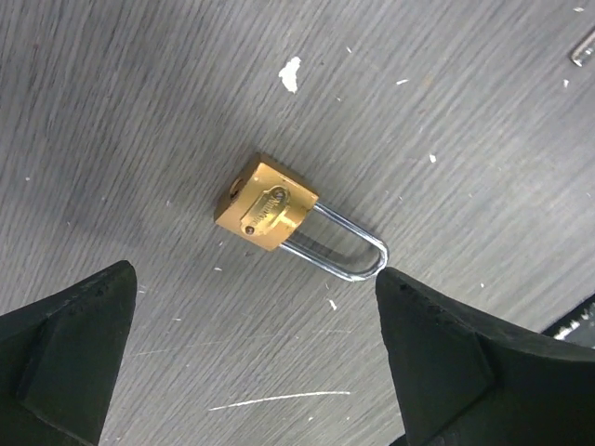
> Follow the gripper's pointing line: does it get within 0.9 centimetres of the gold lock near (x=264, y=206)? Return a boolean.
False
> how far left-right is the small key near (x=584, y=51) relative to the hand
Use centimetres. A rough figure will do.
Right: 11 centimetres
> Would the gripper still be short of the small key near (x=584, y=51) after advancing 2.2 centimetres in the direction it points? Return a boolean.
True
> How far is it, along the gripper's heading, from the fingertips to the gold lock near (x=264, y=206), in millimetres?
About 15 millimetres
